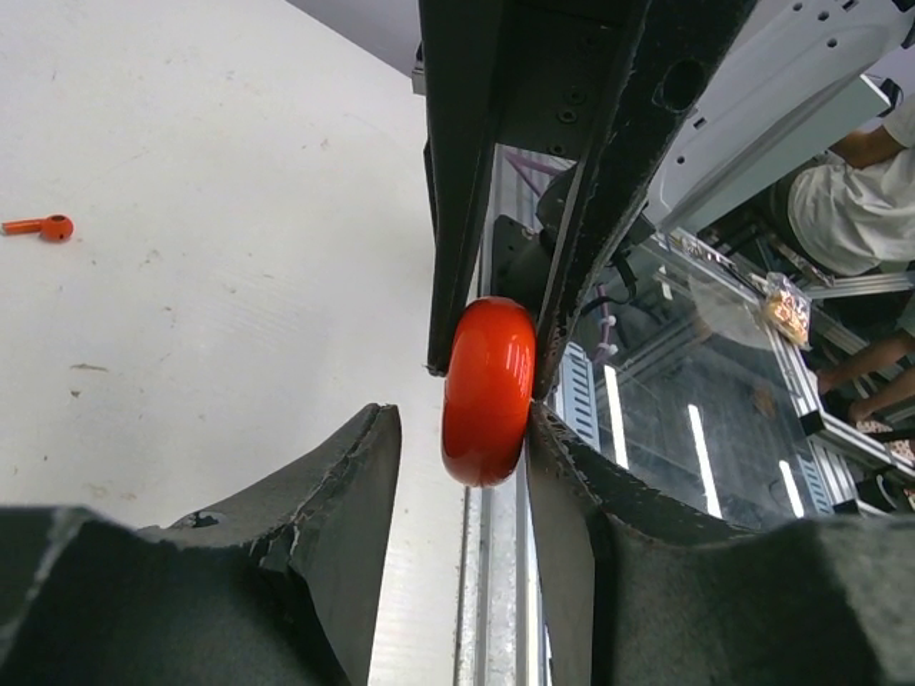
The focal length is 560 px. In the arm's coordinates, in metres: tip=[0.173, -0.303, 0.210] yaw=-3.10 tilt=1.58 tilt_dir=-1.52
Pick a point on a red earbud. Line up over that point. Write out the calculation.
Red earbud: pixel (40, 226)
Going straight down, the gripper lands at: (458, 416)
Gap right in the image ≈ -0.172 m
Gap up in the image ≈ 0.167 m
Image right, in the arm's axes = (cos(yaw), sin(yaw)) = (cos(-3.10), sin(-3.10)) = (-0.999, -0.042)
Image up, in the arm's axes = (-sin(yaw), cos(yaw)) = (0.042, -0.999)
Move = gap right · image right + gap up · image up = -0.172 · (-0.999, -0.042) + 0.167 · (0.042, -0.999) = (0.179, -0.160) m
Goal = tip + move = (0.173, -0.303) + (0.179, -0.160) = (0.352, -0.463) m
Length of the move = √(0.179² + (-0.160)²) = 0.240 m
Lined up already (within 0.02 m)? 0.240 ≥ 0.02, so no
